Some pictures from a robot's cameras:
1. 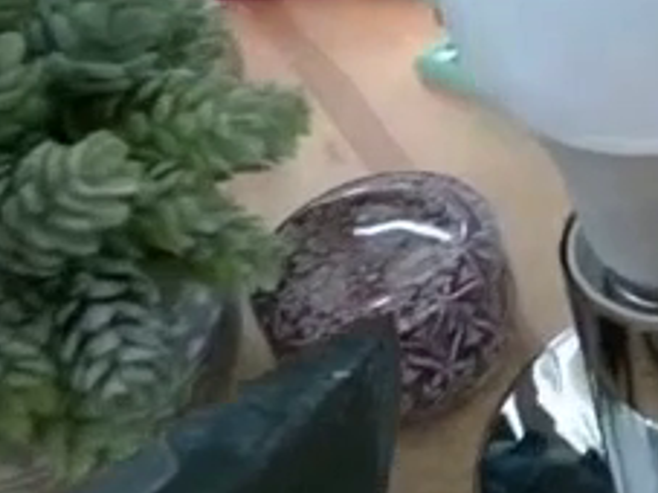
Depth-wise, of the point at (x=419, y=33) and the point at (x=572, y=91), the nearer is the point at (x=572, y=91).
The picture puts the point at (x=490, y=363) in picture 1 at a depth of 0.218 m.
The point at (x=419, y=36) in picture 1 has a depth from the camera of 0.376 m.
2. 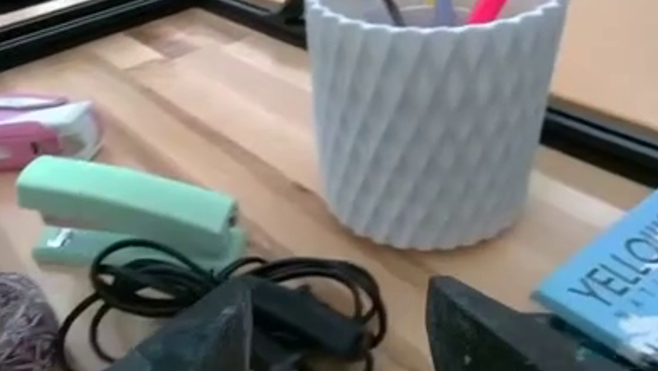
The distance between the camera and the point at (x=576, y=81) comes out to 0.445 m.
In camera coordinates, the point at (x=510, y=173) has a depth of 0.269 m.
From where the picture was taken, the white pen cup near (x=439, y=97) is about 0.229 m away.
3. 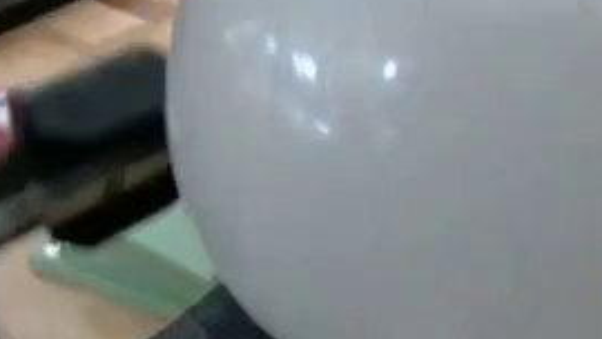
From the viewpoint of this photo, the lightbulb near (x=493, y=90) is 0.054 m away.
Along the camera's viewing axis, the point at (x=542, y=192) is 0.054 m out.
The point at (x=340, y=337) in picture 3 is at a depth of 0.063 m.
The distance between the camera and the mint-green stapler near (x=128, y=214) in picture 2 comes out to 0.264 m.
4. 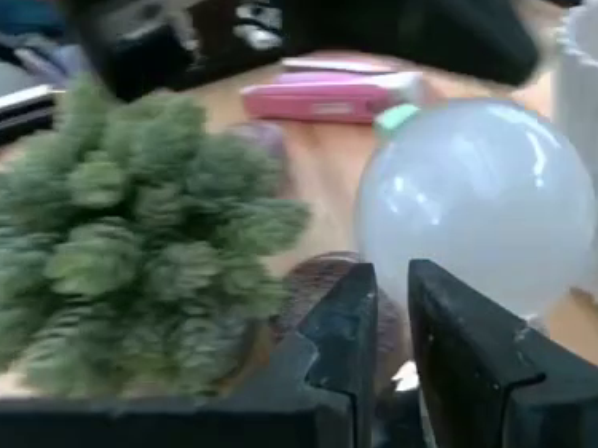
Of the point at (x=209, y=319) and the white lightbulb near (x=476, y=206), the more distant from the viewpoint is the point at (x=209, y=319).
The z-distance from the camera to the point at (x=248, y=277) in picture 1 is 0.202 m.
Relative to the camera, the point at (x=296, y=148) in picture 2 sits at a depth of 0.378 m.
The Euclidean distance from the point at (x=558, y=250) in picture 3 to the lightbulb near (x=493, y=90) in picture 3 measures 0.013 m.
